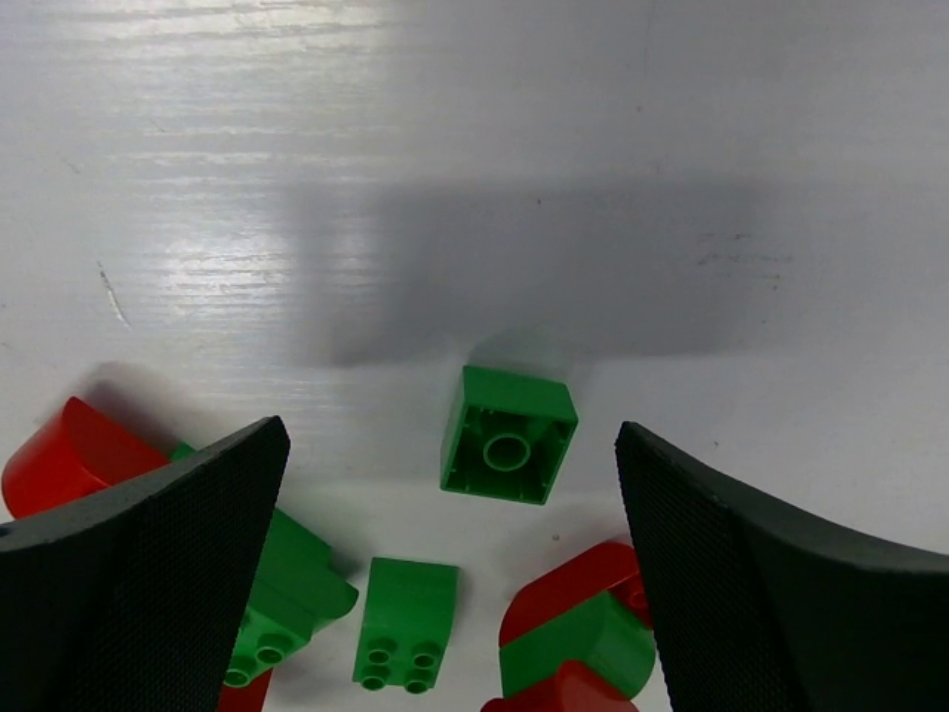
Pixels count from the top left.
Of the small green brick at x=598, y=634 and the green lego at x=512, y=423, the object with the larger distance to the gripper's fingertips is the small green brick.
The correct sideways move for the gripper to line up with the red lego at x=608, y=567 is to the right.
